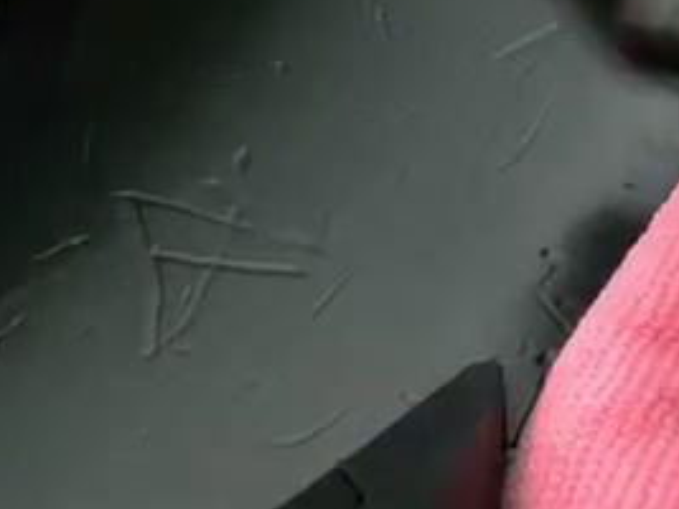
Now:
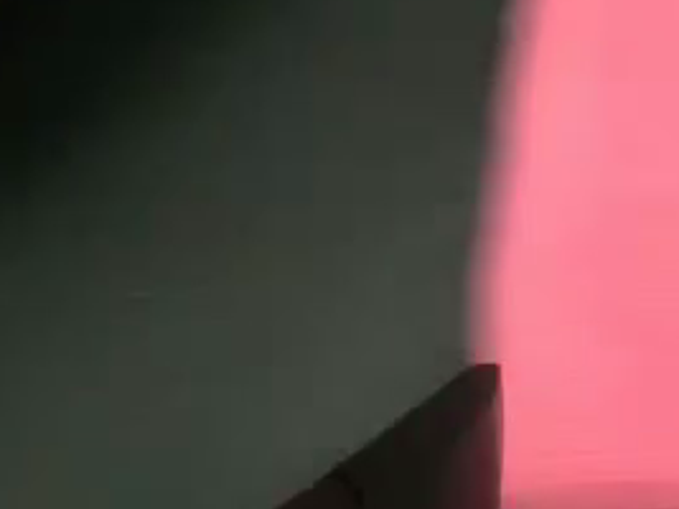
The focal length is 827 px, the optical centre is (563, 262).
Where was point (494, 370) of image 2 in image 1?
on the gripper
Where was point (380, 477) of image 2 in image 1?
on the gripper
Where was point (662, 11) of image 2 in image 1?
out of view
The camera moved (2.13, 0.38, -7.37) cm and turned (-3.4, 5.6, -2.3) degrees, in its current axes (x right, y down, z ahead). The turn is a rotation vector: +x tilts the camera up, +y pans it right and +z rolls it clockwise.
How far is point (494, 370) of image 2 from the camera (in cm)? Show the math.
Match in image 1: it moves with the camera, so can't triangulate
Depth by eye ≈ 10.4 cm
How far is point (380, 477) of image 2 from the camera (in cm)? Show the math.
Match in image 1: it moves with the camera, so can't triangulate
Depth by eye ≈ 7.3 cm
